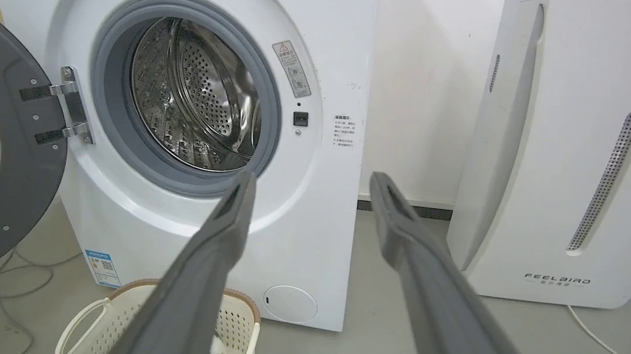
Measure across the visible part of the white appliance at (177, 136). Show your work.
Real span ≈ 53.4 cm
Endpoints: (22, 131), (362, 143)
Apparent span = √((362 − 22)² + (143 − 131)²) = 340 px
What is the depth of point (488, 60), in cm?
78.2
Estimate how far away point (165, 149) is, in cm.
60.6
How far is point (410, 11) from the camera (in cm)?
77.3
